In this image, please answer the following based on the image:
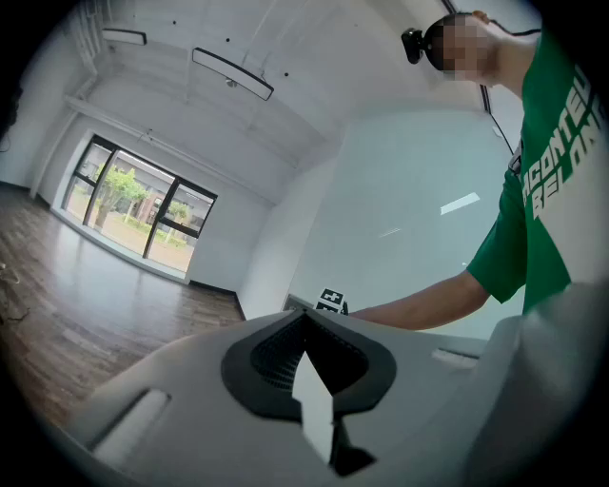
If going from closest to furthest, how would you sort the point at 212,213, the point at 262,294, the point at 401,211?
the point at 401,211, the point at 262,294, the point at 212,213

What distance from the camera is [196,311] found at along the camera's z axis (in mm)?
1542

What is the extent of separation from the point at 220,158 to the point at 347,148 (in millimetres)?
2224

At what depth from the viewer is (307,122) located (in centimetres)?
205.4

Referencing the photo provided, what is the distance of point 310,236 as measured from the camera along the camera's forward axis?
1.419 metres

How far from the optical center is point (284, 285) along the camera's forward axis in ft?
4.734

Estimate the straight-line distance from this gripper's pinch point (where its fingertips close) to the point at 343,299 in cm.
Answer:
25.7

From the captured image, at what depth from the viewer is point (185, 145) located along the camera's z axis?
180.7 centimetres

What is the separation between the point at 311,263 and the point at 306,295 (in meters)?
0.272

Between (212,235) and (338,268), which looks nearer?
(338,268)

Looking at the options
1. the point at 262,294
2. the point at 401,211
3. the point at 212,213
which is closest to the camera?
the point at 401,211

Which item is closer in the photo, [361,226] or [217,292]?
[361,226]

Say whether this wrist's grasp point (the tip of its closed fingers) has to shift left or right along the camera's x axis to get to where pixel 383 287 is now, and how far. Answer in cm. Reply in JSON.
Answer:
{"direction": "right", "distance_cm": 42.3}

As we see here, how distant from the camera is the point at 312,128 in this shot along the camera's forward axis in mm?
2233

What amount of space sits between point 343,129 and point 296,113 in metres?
0.877

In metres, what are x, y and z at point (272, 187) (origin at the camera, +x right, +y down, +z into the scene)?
(-0.668, -1.074, 2.770)

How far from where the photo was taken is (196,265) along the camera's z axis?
2.196m

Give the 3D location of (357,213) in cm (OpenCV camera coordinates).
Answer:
(40.1, -21.1, 106.6)

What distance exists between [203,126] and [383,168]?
3.109m

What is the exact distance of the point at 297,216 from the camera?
1850 millimetres

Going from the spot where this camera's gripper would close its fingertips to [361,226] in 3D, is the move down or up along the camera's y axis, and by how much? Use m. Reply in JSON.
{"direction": "up", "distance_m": 0.153}

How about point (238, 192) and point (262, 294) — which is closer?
point (262, 294)

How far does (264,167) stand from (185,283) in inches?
104.82

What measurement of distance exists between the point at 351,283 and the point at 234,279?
7.859ft

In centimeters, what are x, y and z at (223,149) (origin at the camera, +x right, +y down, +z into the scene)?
(-154.2, -170.4, 220.2)

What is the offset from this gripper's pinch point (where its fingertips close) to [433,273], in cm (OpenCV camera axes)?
(61.4, 10.7, 44.3)

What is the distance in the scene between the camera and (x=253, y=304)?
5.972ft
